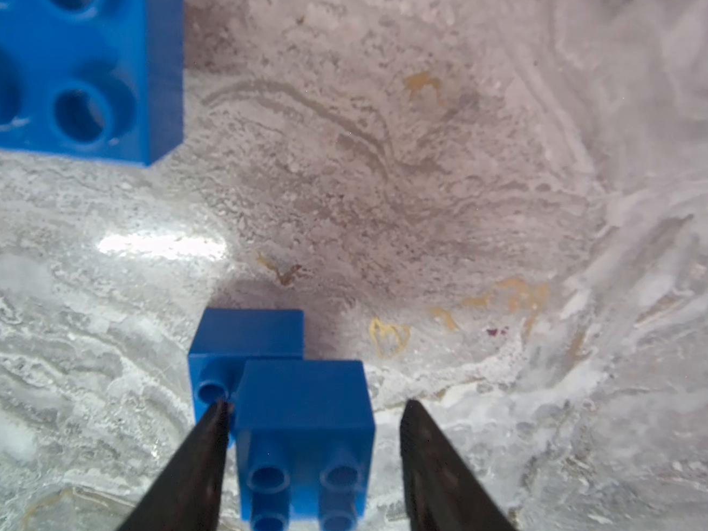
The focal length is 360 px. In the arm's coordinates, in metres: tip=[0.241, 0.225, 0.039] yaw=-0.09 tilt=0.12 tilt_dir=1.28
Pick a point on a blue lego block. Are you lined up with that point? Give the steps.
Blue lego block: pixel (304, 417)
Going straight down, the gripper lands at: (311, 423)
Error right in the picture: about -0.001 m
Error up in the picture: about 0.015 m
Picture right, in the arm's axes = (cos(yaw), sin(yaw)) = (cos(-0.09), sin(-0.09)) = (0.996, -0.090)
Picture up, in the arm's axes = (-sin(yaw), cos(yaw)) = (0.090, 0.996)
Move = error right * picture right + error up * picture up = -0.001 * (0.996, -0.090) + 0.015 * (0.090, 0.996) = (0.000, 0.015) m
Target = tip + move = (0.241, 0.225) + (0.000, 0.015) = (0.241, 0.240) m
Length of the move = sqrt(0.000^2 + 0.015^2) = 0.015 m
Lined up (within 0.02 m)? 0.015 < 0.02, so yes
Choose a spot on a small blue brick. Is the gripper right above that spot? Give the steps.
Small blue brick: pixel (239, 336)
Going straight down, the gripper lands at: (311, 423)
Error right in the picture: about -0.020 m
Error up in the picture: about 0.014 m
Picture right, in the arm's axes = (cos(yaw), sin(yaw)) = (cos(-0.09), sin(-0.09)) = (0.996, -0.090)
Picture up, in the arm's axes = (-sin(yaw), cos(yaw)) = (0.090, 0.996)
Move = error right * picture right + error up * picture up = -0.020 * (0.996, -0.090) + 0.014 * (0.090, 0.996) = (-0.019, 0.016) m
Target = tip + move = (0.241, 0.225) + (-0.019, 0.016) = (0.222, 0.241) m
Length of the move = sqrt((-0.019)^2 + 0.016^2) = 0.025 m
Lined up (within 0.02 m)? 0.025 >= 0.02, so no
